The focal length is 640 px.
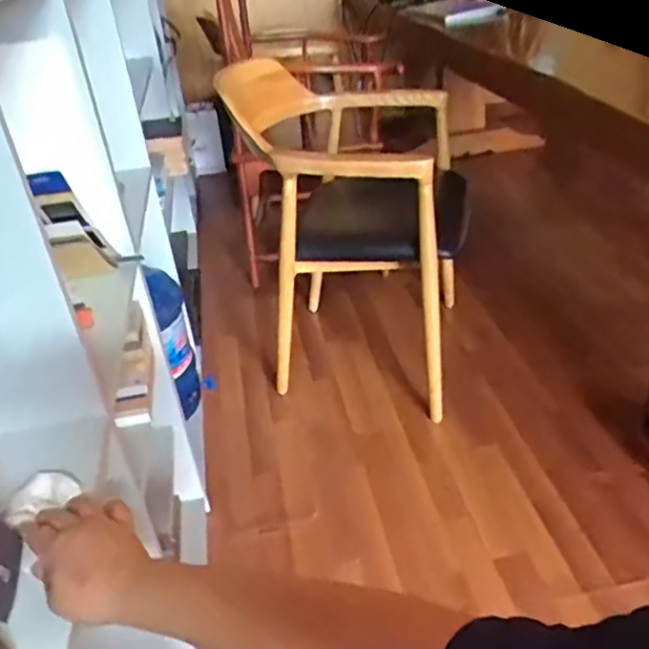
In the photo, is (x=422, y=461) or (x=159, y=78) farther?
(x=159, y=78)

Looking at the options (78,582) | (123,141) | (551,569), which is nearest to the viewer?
(78,582)

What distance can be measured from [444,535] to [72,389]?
88.9 centimetres

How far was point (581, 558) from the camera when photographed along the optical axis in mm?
1223

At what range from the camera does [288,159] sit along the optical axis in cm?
133.2

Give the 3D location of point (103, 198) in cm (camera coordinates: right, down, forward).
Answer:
(-33.5, -19.0, 96.6)

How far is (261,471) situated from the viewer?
4.924 feet

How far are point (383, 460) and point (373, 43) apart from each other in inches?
61.07

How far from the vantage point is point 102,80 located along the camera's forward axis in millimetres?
1274

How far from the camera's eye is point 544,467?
4.704 feet

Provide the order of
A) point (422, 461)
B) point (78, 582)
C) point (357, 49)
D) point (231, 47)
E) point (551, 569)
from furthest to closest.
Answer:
point (357, 49), point (231, 47), point (422, 461), point (551, 569), point (78, 582)

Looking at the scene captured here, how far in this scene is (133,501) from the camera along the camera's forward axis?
0.799m

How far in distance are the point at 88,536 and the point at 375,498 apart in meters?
0.929

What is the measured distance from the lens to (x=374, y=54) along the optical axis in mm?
2282

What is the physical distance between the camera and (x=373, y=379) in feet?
5.518

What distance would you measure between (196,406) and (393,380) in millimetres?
520

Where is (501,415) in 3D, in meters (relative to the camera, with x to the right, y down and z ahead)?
(0.448, 0.230, 1.613)

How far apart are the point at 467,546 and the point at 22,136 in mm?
1077

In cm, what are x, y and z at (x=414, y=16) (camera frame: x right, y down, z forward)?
(30.8, -105.1, 217.9)

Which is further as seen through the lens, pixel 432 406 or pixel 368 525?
pixel 432 406

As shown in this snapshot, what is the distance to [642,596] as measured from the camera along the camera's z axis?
1.171m

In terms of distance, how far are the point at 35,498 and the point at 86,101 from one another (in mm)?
563

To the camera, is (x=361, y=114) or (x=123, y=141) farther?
(x=361, y=114)
